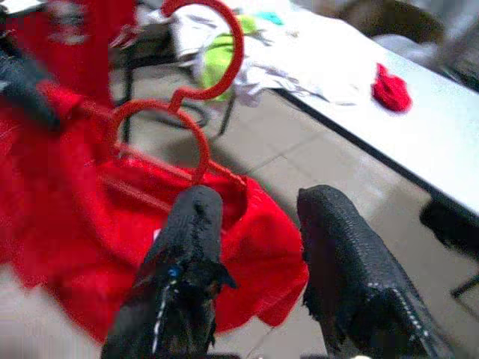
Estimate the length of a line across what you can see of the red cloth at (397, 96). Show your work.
True span ≈ 9.1 cm
Edge pixels: (376, 81), (410, 105)
Span in the image = √((410 − 376)² + (105 − 81)²) = 42 px
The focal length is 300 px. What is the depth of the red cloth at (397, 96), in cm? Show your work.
Distance from the camera = focal length × true span / span in the image = 300 × 9.1 / 42 = 65.0 cm
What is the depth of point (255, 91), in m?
0.560
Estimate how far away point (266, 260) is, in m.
0.231
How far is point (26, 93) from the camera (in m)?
0.203
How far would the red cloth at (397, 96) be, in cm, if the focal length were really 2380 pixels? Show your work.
Distance from the camera = focal length × true span / span in the image = 2380 × 9.1 / 42 = 515.7 cm
